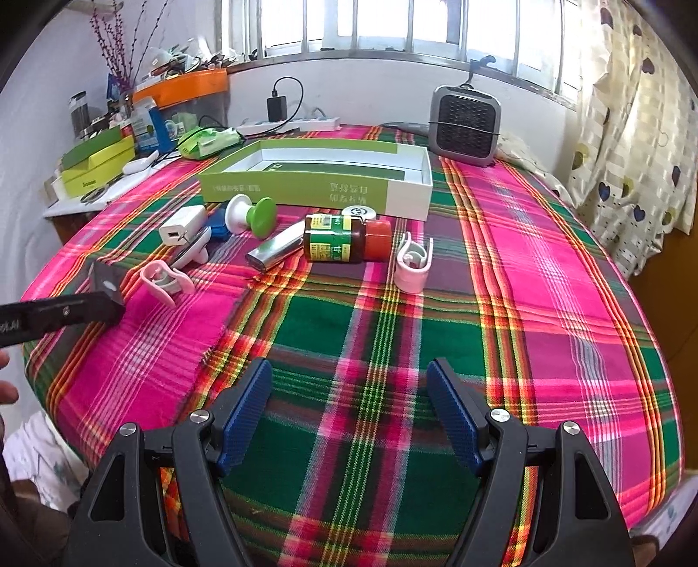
- Which piece, left or right, would the brown pill bottle @ (330,237) land in if the picture were sliced top to bottom at a point between the white charger and the brown pill bottle @ (330,237)?
- right
- If the camera panned right, would the white charger's distance from the centre of the view grow?
- yes
- If the photo were a map with north at the top, would the white charger be north of the grey heater?
- no
- Suppose the grey heater and the white charger were aligned directly in front of the lens, one behind the other. Which would be hidden, the white charger or the grey heater?
- the grey heater
- Which of the brown pill bottle @ (330,237) or the grey heater could a straight wire from the camera reach using the shorter length?
- the brown pill bottle
